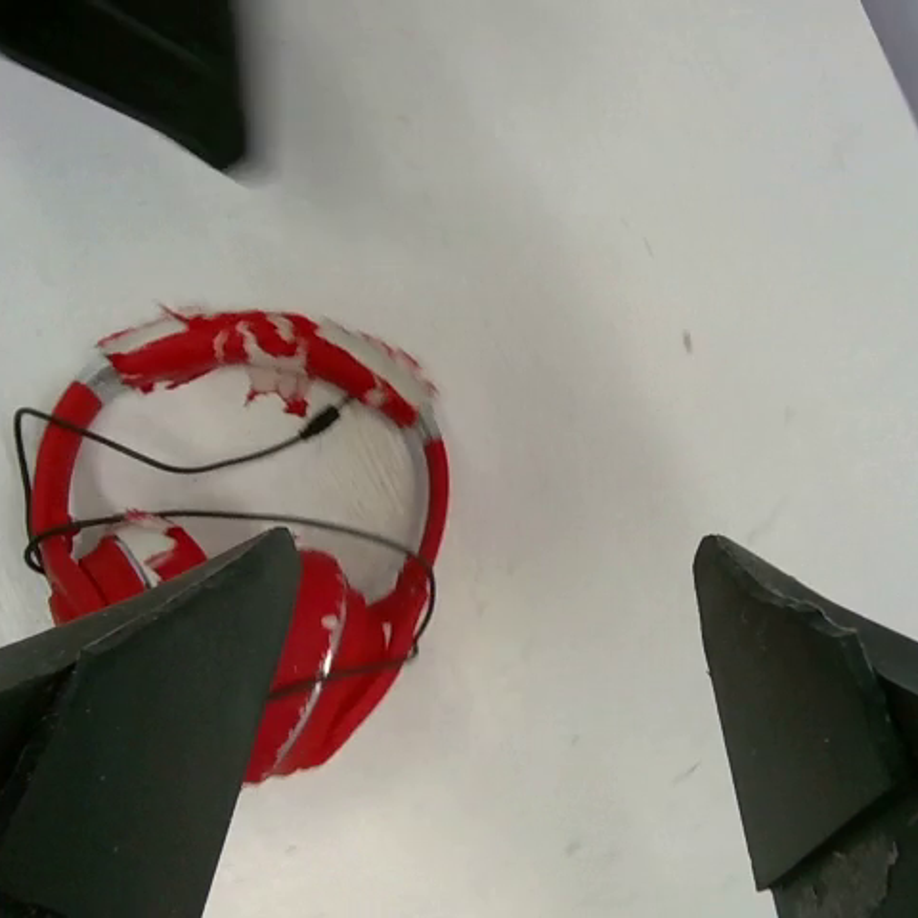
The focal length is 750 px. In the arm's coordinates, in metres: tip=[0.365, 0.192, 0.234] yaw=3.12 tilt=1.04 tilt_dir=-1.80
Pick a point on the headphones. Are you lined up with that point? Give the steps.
Headphones: pixel (349, 635)
Where the gripper would land if lowered vertically: (360, 555)
Offset right in the image ≈ -0.010 m
Offset up in the image ≈ -0.030 m
Image right, in the arm's axes = (cos(yaw), sin(yaw)) = (cos(3.12), sin(3.12)) = (-1.000, 0.022)
Image up, in the arm's axes = (-sin(yaw), cos(yaw)) = (-0.022, -1.000)
Move = offset right × image right + offset up × image up = -0.010 × (-1.000, 0.022) + (-0.030) × (-0.022, -1.000) = (0.011, 0.030) m
New position = tip + move = (0.365, 0.192) + (0.011, 0.030) = (0.376, 0.222) m
Length of the move = √(0.011² + 0.030²) = 0.032 m
Lined up (within 0.02 m)? 0.032 ≥ 0.02, so no
